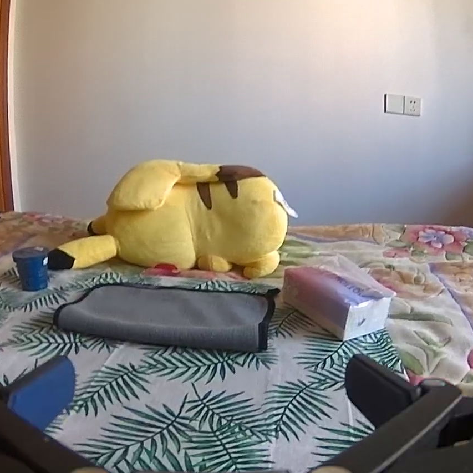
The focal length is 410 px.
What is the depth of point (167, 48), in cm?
168.8
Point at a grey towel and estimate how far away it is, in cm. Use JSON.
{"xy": [122, 312], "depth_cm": 58.7}
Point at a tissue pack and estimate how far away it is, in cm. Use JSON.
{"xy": [335, 291], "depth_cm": 54.5}
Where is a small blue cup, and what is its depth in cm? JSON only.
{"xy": [30, 262], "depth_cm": 65.4}
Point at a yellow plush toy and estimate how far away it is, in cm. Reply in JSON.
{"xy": [177, 214], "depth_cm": 82.2}
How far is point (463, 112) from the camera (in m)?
1.51
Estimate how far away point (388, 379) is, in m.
0.10
